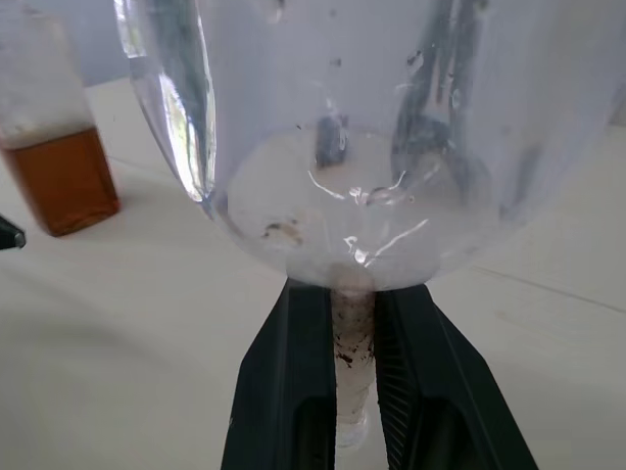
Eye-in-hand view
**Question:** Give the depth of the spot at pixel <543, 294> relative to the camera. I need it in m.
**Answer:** ~0.214 metres

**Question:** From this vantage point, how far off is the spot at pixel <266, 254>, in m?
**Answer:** ~0.074 metres

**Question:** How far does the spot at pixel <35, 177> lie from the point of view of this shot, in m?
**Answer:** ~0.259 metres

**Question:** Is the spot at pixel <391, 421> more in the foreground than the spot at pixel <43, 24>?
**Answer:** Yes

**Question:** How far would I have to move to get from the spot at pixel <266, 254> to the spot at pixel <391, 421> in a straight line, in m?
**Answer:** ~0.037 metres

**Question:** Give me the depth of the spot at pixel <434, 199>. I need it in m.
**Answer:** ~0.072 metres

